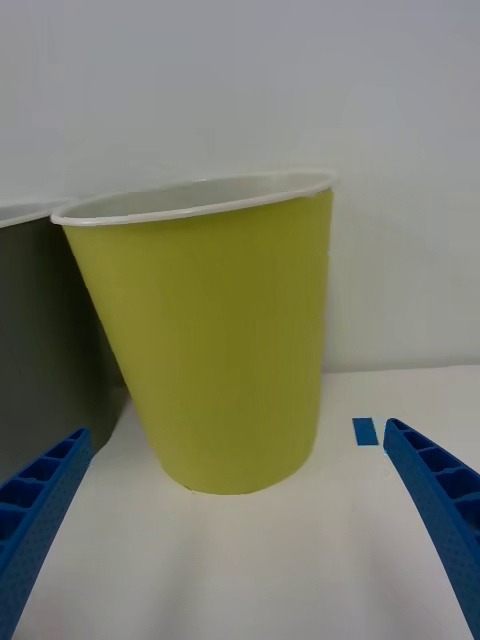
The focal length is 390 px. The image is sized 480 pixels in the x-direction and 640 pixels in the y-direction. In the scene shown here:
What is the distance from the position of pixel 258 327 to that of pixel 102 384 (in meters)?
0.210

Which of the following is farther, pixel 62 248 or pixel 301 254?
pixel 62 248

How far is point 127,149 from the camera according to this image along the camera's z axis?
380mm

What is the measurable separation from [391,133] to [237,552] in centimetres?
36.9

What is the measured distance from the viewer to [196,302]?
232mm

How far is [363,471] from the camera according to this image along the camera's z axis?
1.060 ft

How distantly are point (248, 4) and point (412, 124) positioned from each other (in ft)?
0.569

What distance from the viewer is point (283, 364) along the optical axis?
0.891 feet

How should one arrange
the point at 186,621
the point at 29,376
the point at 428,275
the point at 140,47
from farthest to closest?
the point at 428,275, the point at 140,47, the point at 29,376, the point at 186,621

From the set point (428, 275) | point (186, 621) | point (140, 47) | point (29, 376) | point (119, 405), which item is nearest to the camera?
point (186, 621)

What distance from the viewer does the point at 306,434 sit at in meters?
0.330

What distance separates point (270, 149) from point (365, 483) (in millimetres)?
306

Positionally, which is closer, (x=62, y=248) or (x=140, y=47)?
(x=62, y=248)

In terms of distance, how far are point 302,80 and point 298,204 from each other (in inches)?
7.49

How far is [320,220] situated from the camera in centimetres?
24.6

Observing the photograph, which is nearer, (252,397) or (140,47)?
(252,397)

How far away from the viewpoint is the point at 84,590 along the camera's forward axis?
25.9 cm

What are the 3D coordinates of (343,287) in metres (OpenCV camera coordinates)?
(0.112, -0.036, 0.419)

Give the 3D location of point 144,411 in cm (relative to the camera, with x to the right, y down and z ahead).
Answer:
(-7.4, 7.1, 30.7)

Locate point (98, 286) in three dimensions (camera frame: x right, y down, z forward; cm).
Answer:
(-9.0, -2.2, 25.2)

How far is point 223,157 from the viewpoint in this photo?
14.84 inches

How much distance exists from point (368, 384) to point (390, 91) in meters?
0.285

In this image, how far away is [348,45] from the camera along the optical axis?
0.329 m
